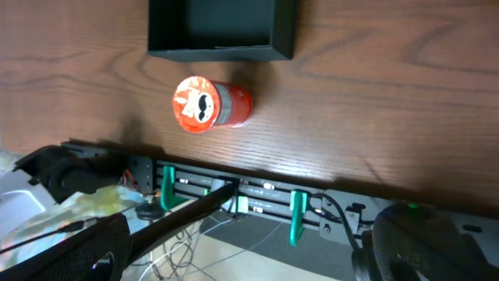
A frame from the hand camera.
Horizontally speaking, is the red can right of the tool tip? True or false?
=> False.
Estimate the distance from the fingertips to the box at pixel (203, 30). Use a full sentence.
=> From the fingertips, the distance to the box comes to 15.3 inches.
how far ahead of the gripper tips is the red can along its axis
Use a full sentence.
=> The along-axis distance from the fingertips to the red can works out to 8.9 inches.
